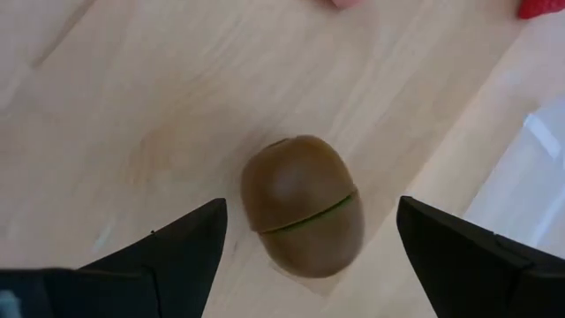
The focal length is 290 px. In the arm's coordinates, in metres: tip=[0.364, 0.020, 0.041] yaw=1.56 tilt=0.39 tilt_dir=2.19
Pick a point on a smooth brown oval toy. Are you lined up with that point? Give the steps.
Smooth brown oval toy: at (298, 190)
Spot straight below the gripper: (306, 207)
Offset right in the picture ≈ -0.002 m
Offset up in the picture ≈ 0.007 m
Picture right, in the arm's axes = (cos(yaw), sin(yaw)) = (cos(1.56), sin(1.56)) = (0.011, 1.000)
Picture up, in the arm's axes = (-sin(yaw), cos(yaw)) = (-1.000, 0.011)
Move = offset right × picture right + offset up × picture up = -0.002 × (0.011, 1.000) + 0.007 × (-1.000, 0.011) = (-0.007, -0.002) m
New position = tip + move = (0.364, 0.020) + (-0.007, -0.002) = (0.357, 0.018) m
Distance to move = √((-0.007)² + (-0.002)²) = 0.007 m
Lined up (within 0.02 m)? 0.007 < 0.02, so yes
